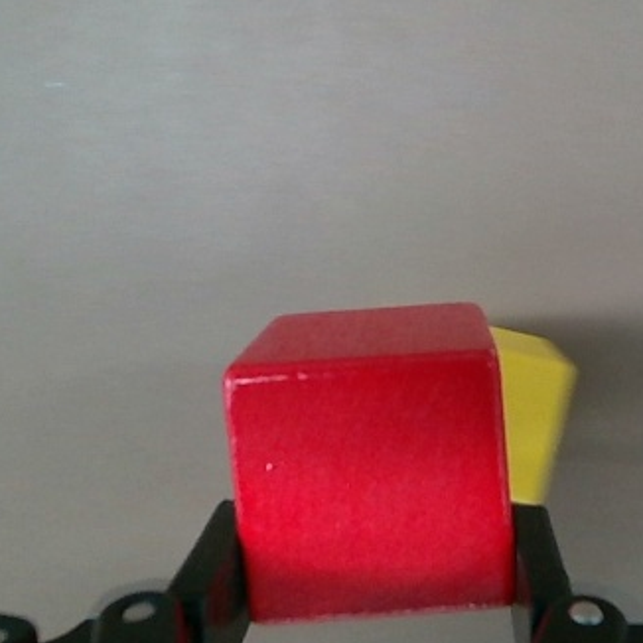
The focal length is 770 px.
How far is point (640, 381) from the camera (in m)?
0.305
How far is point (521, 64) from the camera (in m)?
0.291
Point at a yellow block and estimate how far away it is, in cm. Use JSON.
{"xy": [535, 417], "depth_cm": 25.6}
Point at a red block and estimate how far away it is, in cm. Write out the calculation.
Location: (367, 460)
Opposite edges: (233, 473), (504, 450)
Size in pixels = √((504 - 233)² + (473 - 450)²) = 272 px
Actual size ≈ 4.7 cm
Depth = focal length · actual size / size in pixels = 770 · 4.7 / 272 = 13.3 cm
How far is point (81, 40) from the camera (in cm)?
28.6
